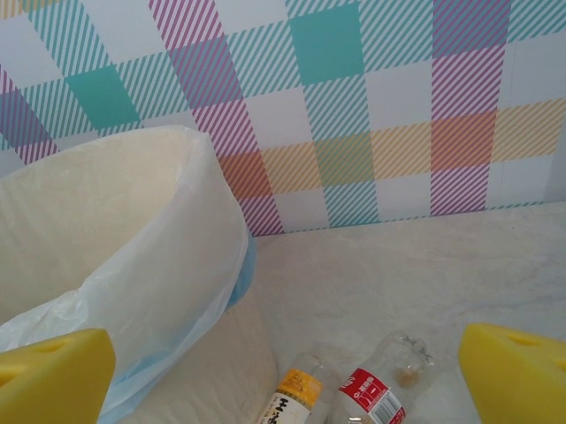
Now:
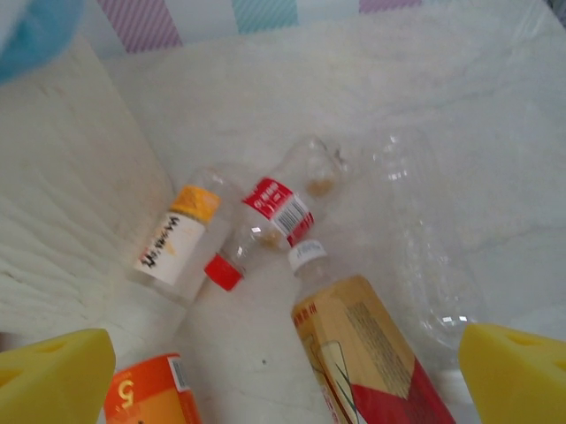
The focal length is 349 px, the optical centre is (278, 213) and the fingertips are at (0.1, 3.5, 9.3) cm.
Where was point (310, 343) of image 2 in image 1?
out of view
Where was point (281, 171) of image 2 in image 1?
[375, 363]
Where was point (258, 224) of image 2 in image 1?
[356, 414]
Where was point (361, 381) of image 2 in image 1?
out of view
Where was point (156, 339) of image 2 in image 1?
out of view
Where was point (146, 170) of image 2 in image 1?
[264, 353]
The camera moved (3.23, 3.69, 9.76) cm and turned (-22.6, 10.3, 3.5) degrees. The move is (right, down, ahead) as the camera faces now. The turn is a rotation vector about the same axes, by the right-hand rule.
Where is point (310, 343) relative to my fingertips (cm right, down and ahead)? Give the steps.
Match in image 1: out of view, so can't triangulate
Depth by eye ≈ 23.3 cm
Right of the camera = (x - centre x) × depth / focal length = (310 - 278) × 23.3 / 349 = 2.1 cm
Down from the camera = (y - centre y) × depth / focal length = (343 - 213) × 23.3 / 349 = 8.7 cm
Offset = (right, down, depth) - fingertips = (2.1, 8.7, 23.3) - (0.1, 3.5, 9.3) = (2.0, 5.2, 14.0) cm
Is that point where the fingertips would close? no
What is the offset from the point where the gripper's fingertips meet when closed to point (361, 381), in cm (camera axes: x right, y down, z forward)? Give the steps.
Match in image 1: out of view, so can't triangulate
Depth by eye ≈ 20.6 cm
Right of the camera = (x - centre x) × depth / focal length = (361 - 278) × 20.6 / 349 = 4.9 cm
Down from the camera = (y - centre y) × depth / focal length = (381 - 213) × 20.6 / 349 = 9.9 cm
Offset = (right, down, depth) - fingertips = (4.9, 9.9, 20.6) - (0.1, 3.5, 9.3) = (4.8, 6.4, 11.3) cm
Is that point where the fingertips would close? no
